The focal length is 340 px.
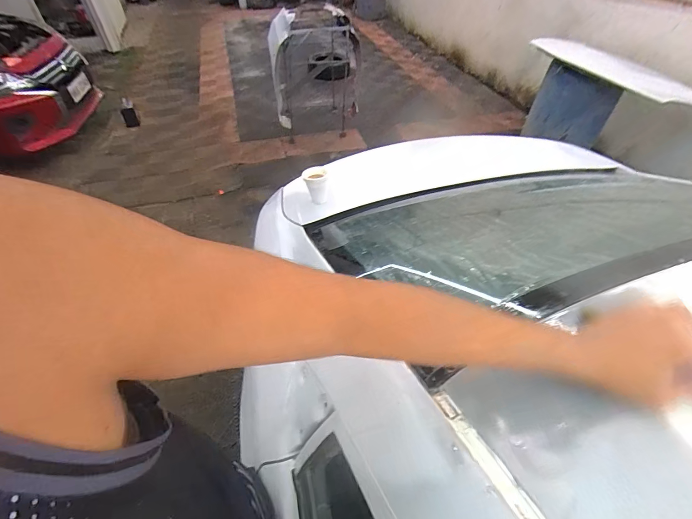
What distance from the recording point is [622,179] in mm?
1114

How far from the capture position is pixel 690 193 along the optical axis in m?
0.993

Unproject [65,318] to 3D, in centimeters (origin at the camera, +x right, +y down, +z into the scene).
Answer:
(-11.4, 2.4, 13.9)

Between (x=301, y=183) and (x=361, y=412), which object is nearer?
(x=361, y=412)

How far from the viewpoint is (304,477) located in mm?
563

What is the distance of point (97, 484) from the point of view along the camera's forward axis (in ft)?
0.548

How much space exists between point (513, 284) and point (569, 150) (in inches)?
42.31

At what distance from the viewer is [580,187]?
116.8 centimetres

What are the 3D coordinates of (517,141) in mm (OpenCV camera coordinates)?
(674, -466, 1346)

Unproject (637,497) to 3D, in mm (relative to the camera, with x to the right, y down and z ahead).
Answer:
(248, 203, 291)

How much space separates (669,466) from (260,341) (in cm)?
37.1

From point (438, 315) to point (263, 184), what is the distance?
2.630 metres

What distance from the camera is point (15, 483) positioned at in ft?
0.435

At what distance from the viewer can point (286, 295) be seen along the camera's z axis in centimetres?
26.2

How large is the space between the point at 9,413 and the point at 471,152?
1461 millimetres

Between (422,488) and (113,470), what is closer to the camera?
(113,470)

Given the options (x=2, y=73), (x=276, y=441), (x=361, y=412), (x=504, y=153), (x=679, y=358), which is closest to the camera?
(x=679, y=358)

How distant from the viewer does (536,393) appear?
0.367 meters

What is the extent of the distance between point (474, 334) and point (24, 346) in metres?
0.311

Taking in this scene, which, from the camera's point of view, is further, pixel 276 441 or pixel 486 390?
pixel 276 441

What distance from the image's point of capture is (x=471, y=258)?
63.2cm

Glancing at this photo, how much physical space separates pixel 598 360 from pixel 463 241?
1.257 feet

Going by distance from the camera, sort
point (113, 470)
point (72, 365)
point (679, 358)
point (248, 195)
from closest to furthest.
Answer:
point (72, 365) → point (113, 470) → point (679, 358) → point (248, 195)
